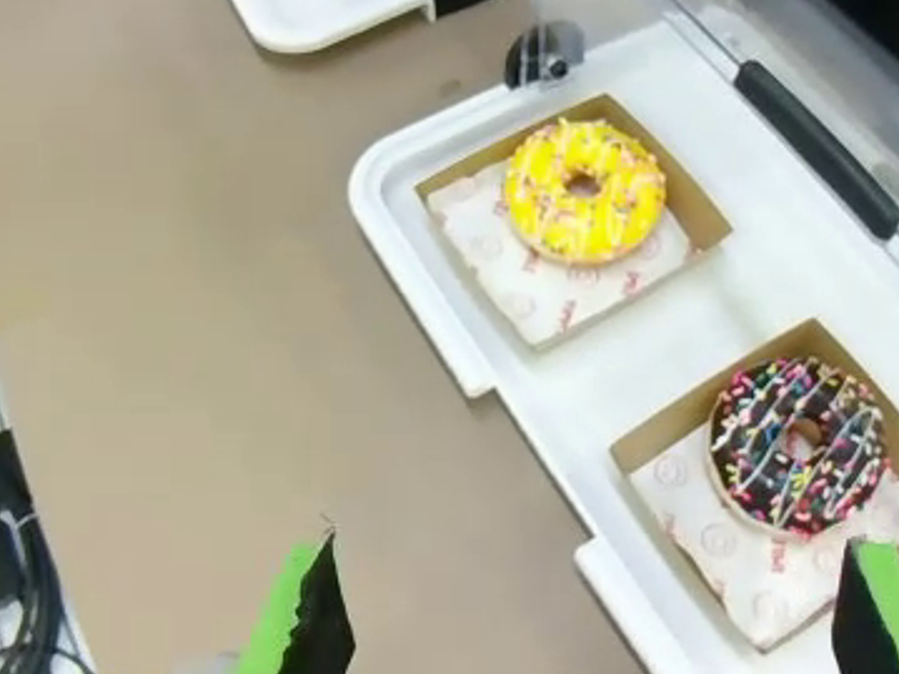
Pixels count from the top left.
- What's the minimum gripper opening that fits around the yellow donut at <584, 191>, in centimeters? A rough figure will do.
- Approx. 9 centimeters
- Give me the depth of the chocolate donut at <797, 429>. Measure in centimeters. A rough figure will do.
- Approx. 45 centimeters
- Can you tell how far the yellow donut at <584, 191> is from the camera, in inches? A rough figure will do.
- Approx. 21 inches
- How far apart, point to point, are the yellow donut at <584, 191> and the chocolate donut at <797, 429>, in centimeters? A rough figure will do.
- Approx. 19 centimeters
